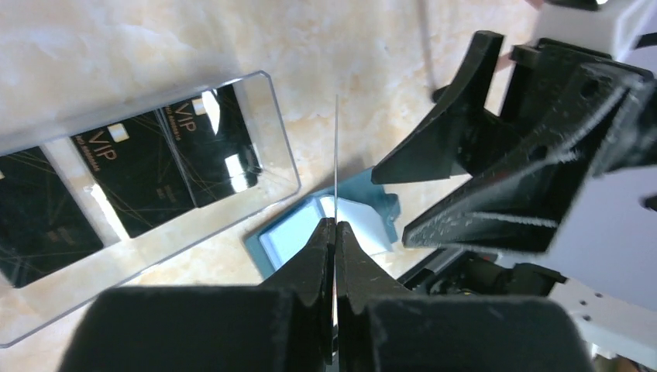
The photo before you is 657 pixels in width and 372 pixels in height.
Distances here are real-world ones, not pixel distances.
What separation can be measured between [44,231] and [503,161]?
11.23 inches

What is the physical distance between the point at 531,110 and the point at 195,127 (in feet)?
0.761

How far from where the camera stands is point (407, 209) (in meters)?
0.454

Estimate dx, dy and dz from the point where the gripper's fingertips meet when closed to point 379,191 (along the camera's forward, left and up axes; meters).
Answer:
(0.210, -0.048, 0.014)

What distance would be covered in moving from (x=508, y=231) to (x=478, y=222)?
2.3cm

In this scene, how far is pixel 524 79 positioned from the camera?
21.1cm

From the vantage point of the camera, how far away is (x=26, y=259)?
8.54 inches

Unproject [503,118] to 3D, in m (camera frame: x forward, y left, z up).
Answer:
(0.221, -0.112, 0.045)

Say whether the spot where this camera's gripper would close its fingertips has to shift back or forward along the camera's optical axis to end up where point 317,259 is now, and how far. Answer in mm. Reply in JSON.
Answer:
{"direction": "back", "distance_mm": 52}

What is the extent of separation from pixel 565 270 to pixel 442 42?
651 mm

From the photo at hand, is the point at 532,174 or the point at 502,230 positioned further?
the point at 502,230

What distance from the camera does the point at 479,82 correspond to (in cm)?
21.4

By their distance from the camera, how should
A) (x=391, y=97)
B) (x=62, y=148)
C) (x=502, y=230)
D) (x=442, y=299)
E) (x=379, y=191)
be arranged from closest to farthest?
(x=442, y=299)
(x=502, y=230)
(x=62, y=148)
(x=379, y=191)
(x=391, y=97)

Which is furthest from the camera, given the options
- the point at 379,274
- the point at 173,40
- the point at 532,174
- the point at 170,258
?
the point at 170,258

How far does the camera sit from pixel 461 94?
21.7 centimetres

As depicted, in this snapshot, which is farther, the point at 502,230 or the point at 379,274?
the point at 502,230

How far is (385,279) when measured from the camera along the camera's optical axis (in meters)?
0.081

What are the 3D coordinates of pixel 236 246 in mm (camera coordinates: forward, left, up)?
(311, 91, -56)

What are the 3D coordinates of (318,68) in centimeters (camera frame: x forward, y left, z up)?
(31.9, 1.5, 11.2)

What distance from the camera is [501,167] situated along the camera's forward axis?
170 mm

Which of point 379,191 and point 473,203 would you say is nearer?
point 473,203

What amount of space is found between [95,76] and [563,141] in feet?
0.904

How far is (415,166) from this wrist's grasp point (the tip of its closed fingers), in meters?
0.113

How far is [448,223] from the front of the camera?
0.600 ft

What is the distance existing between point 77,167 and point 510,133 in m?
0.284

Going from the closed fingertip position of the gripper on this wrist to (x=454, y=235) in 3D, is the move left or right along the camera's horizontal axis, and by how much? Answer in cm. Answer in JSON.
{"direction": "right", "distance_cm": 6.8}

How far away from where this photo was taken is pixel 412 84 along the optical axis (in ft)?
1.318
